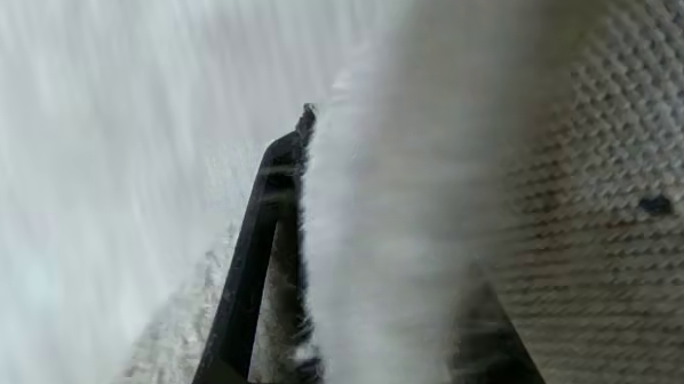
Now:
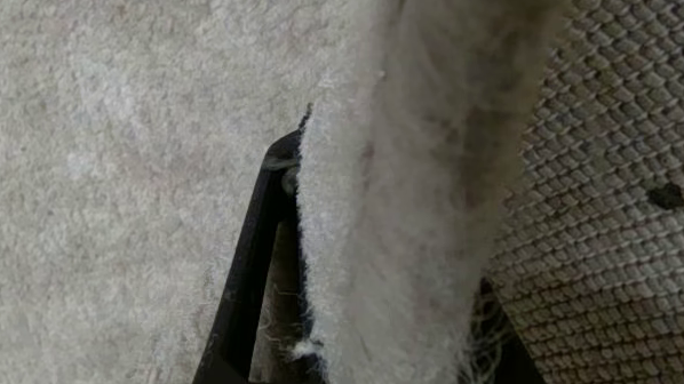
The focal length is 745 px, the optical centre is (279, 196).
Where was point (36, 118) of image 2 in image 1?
[135, 55]
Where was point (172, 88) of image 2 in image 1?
[242, 37]
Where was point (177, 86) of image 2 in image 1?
[247, 35]
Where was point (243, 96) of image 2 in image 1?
[297, 45]
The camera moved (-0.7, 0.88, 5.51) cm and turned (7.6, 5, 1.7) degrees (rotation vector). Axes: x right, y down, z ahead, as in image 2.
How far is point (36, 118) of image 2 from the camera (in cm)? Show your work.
Same point in image 1: (135, 55)
Lens distortion: small
Without the rotation = (135, 55) rotated by (-7.6, -5, -1.7) degrees = (66, 159)
Parallax in y = 159 - 118 = 41 px
Pixels from centre = 159 - 196 = -37 px
Depth = (focal length * move down - pixels from centre * move ahead) / parallax = (745 * 0.88 - (-37) * 5.51) / 41 = (655.6 - (-203.87)) / 41 = 859.47 / 41 = 21.0 cm
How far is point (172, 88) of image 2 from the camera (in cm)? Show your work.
Same point in image 1: (242, 37)
Lens distortion: small
Without the rotation = (242, 37) rotated by (-7.6, -5, -1.7) degrees = (174, 139)
Parallax in y = 139 - 88 = 51 px
Pixels from centre = 139 - 196 = -57 px
Depth = (focal length * move down - pixels from centre * move ahead) / parallax = (745 * 0.88 - (-57) * 5.51) / 51 = (655.6 - (-314.07)) / 51 = 969.67 / 51 = 19.0 cm
